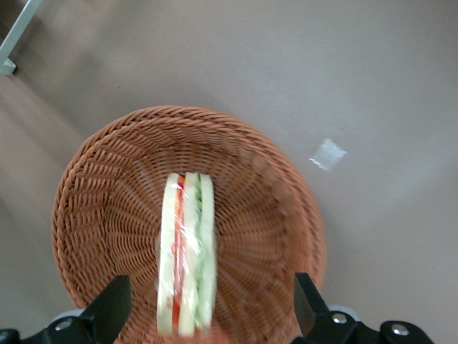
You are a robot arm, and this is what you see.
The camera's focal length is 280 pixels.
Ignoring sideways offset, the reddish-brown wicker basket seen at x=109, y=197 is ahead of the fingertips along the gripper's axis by 17.9 centimetres.
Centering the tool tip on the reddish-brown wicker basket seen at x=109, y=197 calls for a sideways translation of 13.7 centimetres left.
